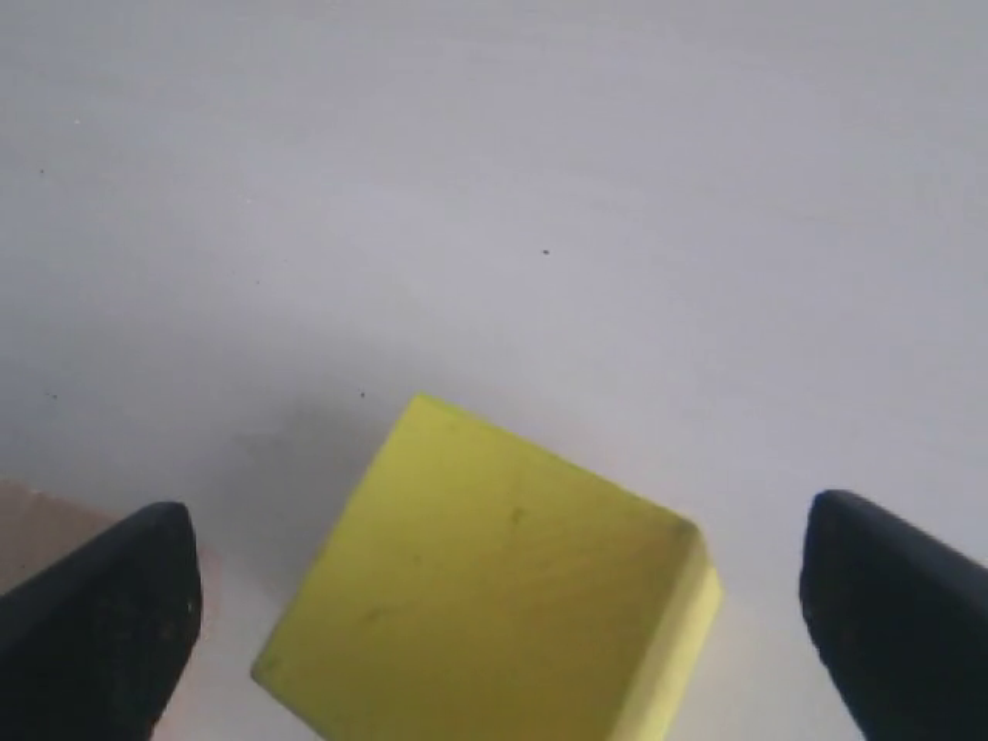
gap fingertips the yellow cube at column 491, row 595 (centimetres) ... 0.9
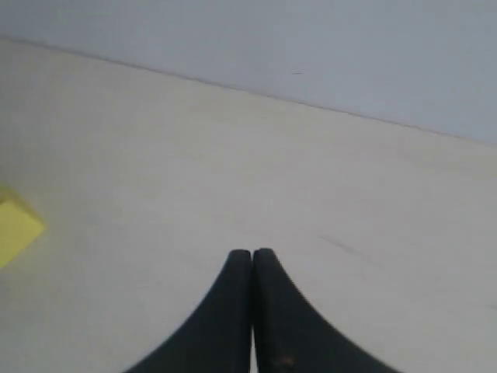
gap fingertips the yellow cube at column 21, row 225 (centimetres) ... 32.8
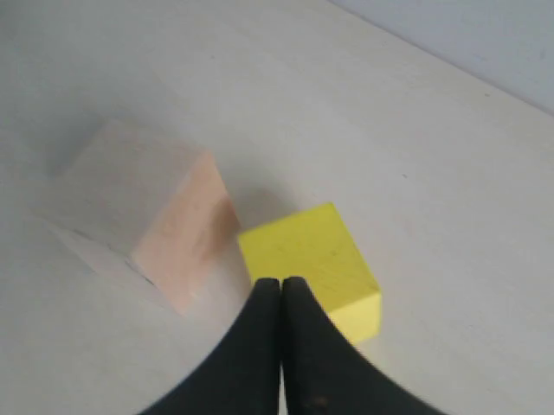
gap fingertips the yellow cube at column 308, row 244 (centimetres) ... 11.5
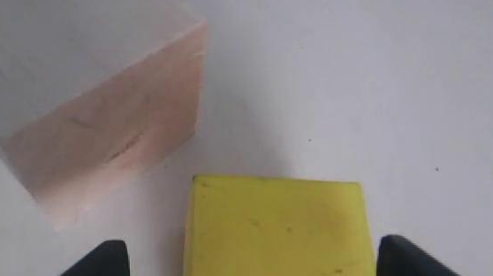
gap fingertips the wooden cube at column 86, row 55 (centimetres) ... 8.3
